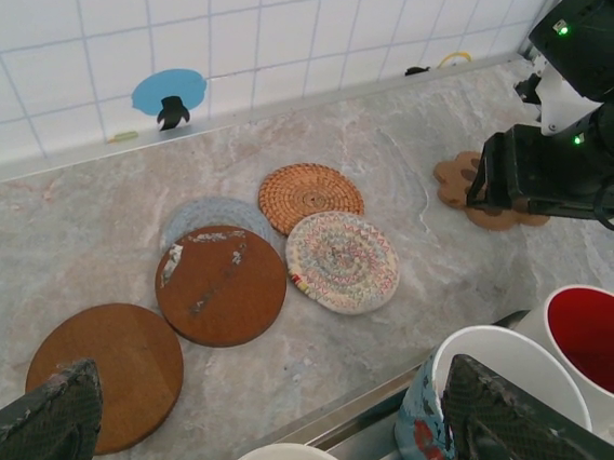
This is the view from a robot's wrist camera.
> In the camera's view, which direction should the gripper travel to get farther from the red-lined cup at pixel <572, 324>, left or right?
A) right
B) left
B
> Which border of the image, left or right, is farther from the paw-shaped cork coaster at pixel <456, 175>?
A) left
B) right
A
